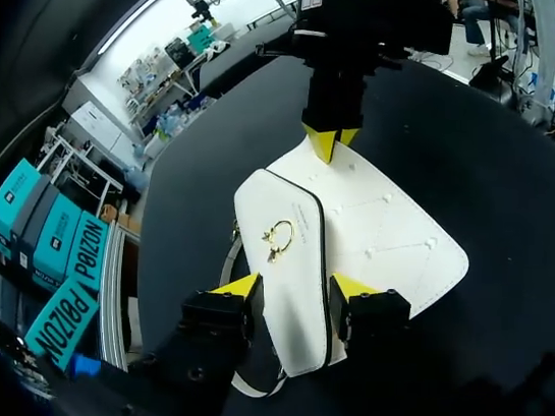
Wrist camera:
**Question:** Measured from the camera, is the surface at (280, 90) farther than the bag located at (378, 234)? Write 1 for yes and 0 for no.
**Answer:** 1

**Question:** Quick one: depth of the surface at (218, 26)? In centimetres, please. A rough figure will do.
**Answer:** 313 cm

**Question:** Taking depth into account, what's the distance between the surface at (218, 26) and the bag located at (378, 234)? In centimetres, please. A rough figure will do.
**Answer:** 495 cm

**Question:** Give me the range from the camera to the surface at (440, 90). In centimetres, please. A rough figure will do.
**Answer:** 21 cm

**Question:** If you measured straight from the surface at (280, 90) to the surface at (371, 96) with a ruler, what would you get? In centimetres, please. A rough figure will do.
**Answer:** 22 cm

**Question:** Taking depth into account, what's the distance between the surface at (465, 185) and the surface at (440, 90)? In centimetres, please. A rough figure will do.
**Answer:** 17 cm

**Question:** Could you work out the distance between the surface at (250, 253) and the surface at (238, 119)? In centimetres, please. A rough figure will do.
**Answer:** 36 cm

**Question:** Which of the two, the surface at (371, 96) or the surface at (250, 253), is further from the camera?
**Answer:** the surface at (371, 96)

